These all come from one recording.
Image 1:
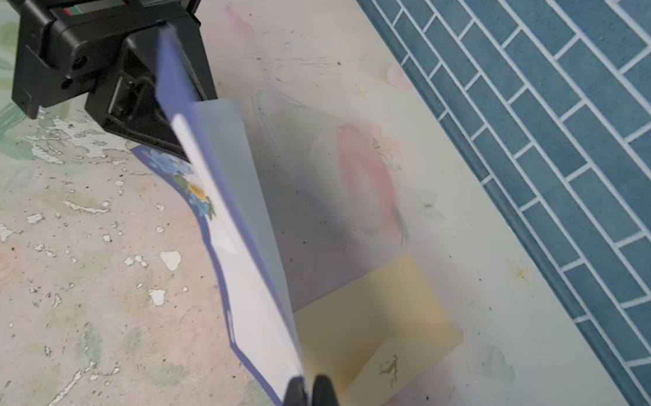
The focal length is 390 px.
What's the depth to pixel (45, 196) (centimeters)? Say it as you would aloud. Thirty-six centimetres
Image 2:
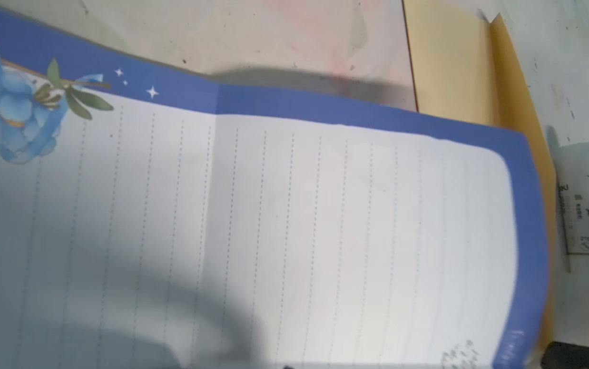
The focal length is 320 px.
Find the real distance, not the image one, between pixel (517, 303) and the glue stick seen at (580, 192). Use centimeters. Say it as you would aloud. Twenty-two centimetres
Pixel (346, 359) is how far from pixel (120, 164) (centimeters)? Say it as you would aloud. Ten centimetres
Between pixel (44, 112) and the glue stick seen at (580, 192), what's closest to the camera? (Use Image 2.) Pixel (44, 112)
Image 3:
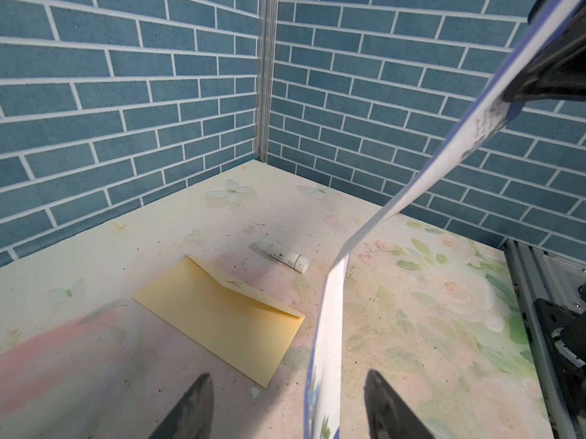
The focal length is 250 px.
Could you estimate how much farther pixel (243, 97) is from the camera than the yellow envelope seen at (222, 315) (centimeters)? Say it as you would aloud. Thirty-eight centimetres
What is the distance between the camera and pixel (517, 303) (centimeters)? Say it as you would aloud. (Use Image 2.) Thirteen centimetres
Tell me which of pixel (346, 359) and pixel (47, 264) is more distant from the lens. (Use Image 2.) Pixel (346, 359)
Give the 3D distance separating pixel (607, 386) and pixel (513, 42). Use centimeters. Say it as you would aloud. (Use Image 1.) Forty-three centimetres
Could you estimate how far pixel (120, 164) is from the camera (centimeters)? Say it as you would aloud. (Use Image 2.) Nine centimetres
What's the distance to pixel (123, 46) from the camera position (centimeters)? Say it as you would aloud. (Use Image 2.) Nine centimetres
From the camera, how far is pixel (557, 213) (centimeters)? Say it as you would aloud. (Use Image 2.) Thirty-one centimetres
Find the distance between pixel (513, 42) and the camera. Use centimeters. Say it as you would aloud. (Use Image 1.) Fifty-five centimetres
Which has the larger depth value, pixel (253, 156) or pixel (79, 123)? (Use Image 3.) Pixel (253, 156)
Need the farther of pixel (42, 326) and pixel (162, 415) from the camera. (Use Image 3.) Pixel (42, 326)
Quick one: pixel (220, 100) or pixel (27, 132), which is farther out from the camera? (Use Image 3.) Pixel (220, 100)
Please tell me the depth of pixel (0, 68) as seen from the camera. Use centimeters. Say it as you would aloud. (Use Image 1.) Forty centimetres
